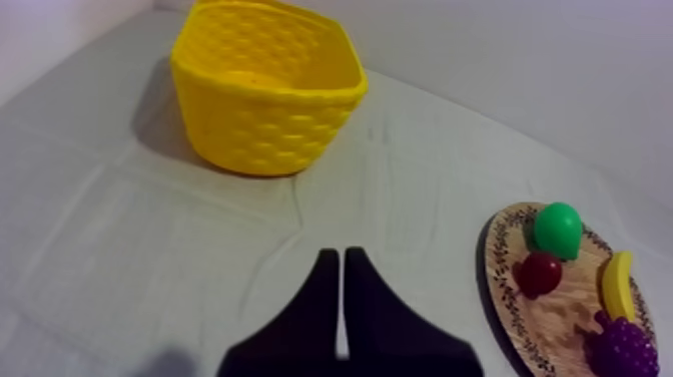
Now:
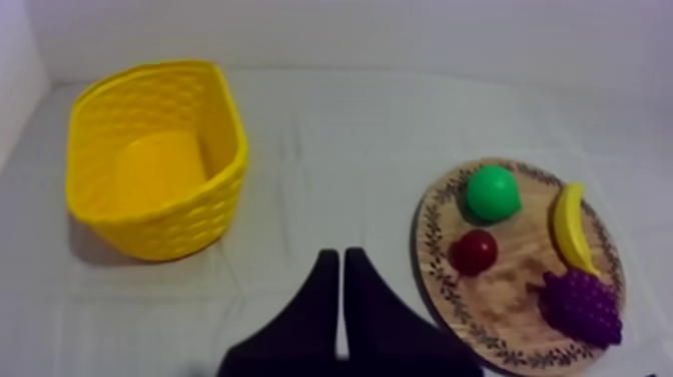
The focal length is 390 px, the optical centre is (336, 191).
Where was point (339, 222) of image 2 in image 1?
[413, 207]
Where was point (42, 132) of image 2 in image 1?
[135, 35]
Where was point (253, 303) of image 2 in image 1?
[313, 245]
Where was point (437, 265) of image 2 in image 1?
[501, 274]
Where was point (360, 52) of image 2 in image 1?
[454, 85]
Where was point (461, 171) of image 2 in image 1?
[529, 207]
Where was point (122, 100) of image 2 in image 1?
[241, 23]
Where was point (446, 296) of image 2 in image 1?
[506, 304]
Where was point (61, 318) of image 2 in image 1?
[89, 184]
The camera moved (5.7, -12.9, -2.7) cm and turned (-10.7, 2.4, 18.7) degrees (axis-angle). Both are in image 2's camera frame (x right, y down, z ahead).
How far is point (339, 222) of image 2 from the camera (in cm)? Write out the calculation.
Same point in image 1: (413, 207)
Lens distortion: small
Corrected for the turn = (413, 207) rotated by (10.7, -2.4, -18.7) degrees = (387, 112)
Disparity in y = 112 - 222 = -110 px
Pixels from centre = 112 - 191 = -79 px
Depth = (focal length * move down - pixels from centre * move ahead) / disparity = (390 * (-12.9) - (-79) * (-2.7)) / (-110) = (-5031 - 213.3) / (-110) = -5244.3 / (-110) = 47.7 cm
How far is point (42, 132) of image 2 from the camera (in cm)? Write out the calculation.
Same point in image 1: (135, 35)
Lens distortion: too large to triangulate
Depth ≈ 50.2 cm
